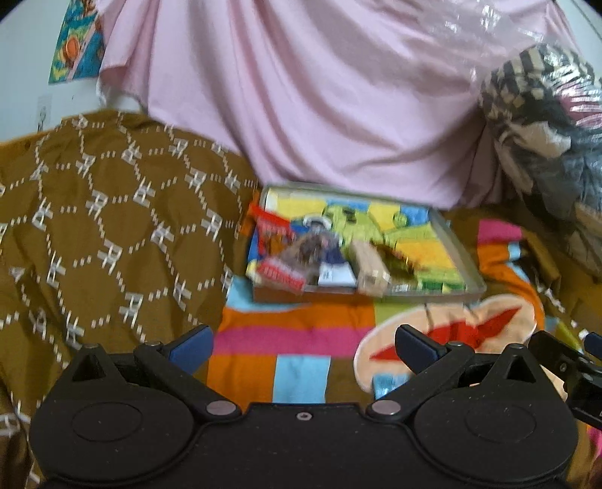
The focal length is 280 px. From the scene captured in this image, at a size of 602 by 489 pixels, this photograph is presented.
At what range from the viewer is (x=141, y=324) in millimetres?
239

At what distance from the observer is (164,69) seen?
39.1 centimetres

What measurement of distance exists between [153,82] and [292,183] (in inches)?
13.77

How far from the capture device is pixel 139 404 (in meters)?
0.05

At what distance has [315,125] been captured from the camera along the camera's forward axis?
0.51 metres

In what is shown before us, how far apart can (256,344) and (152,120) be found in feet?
1.26

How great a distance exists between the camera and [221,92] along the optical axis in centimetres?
42.8

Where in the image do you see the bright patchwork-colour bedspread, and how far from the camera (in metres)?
[301, 335], 0.322 metres

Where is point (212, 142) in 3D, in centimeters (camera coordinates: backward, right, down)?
(-41.7, -15.0, -19.1)

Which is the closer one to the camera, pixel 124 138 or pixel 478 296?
pixel 124 138

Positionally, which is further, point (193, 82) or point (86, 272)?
point (193, 82)

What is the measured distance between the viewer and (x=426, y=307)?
14.82 inches

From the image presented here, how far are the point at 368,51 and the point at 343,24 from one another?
0.252ft

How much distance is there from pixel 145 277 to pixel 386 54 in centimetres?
58.6

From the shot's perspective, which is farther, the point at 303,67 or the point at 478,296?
the point at 303,67

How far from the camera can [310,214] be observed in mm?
505

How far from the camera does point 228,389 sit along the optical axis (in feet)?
0.85

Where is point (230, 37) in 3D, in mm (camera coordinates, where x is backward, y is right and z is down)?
(-377, -132, -398)
